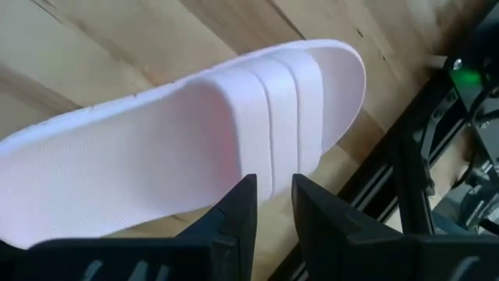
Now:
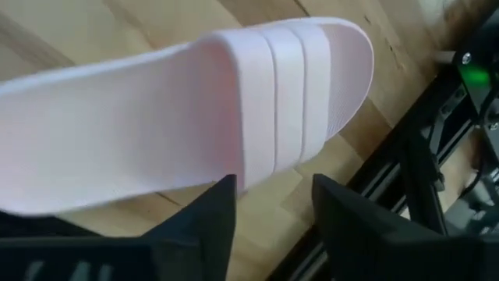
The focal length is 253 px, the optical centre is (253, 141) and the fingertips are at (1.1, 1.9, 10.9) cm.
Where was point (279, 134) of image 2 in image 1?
[275, 161]
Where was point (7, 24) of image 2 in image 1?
[6, 73]
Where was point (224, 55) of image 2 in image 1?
[220, 99]
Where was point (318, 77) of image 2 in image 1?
[311, 105]
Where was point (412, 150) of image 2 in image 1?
[406, 152]
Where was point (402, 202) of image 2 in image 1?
[394, 203]
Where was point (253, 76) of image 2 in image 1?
[247, 114]
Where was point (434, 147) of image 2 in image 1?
[425, 151]
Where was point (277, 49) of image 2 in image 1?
[268, 84]
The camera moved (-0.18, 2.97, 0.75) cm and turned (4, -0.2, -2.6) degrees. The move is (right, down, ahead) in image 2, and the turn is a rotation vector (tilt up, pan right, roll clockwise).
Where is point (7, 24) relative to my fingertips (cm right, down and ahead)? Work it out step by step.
Match in image 1: (6, 73)
Lens distortion: small
Without the rotation = (6, 73) rotated by (-4, 0.2, 2.6) degrees = (15, 81)
Parallax in y = 81 - 24 = 57 px
Pixels from centre = 81 - 141 = -60 px
Depth = (focal length * move down - pixels from centre * move ahead) / parallax = (253 * 2.97 - (-60) * 0.75) / 57 = (751.41 - (-45)) / 57 = 796.41 / 57 = 14.0 cm
Right of the camera = (x - centre x) * depth / focal length = (7 - 253) * 14.0 / 253 = -13.6 cm
Down from the camera = (y - centre y) * depth / focal length = (24 - 141) * 14.0 / 253 = -6.5 cm
From the fingertips = (right, down, depth) - fingertips = (-13.6, -6.5, 14.0) - (1.1, 1.9, 10.9) = (-14.7, -8.4, 3.1) cm
Between the fingers? no
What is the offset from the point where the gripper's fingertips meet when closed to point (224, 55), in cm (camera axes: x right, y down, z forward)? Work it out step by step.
Match in image 1: (220, 99)
Lens distortion: small
Without the rotation = (220, 99) rotated by (-4, 0.2, 2.6) degrees = (223, 116)
Parallax in y = 116 - 55 = 61 px
Pixels from centre = 116 - 141 = -25 px
Depth = (focal length * move down - pixels from centre * move ahead) / parallax = (253 * 2.97 - (-25) * 0.75) / 61 = (751.41 - (-18.75)) / 61 = 770.16 / 61 = 12.6 cm
Right of the camera = (x - centre x) * depth / focal length = (224 - 253) * 12.6 / 253 = -1.4 cm
Down from the camera = (y - centre y) * depth / focal length = (55 - 141) * 12.6 / 253 = -4.3 cm
From the fingertips = (right, down, depth) - fingertips = (-1.4, -4.3, 12.6) - (1.1, 1.9, 10.9) = (-2.5, -6.2, 1.7) cm
Between the fingers? no
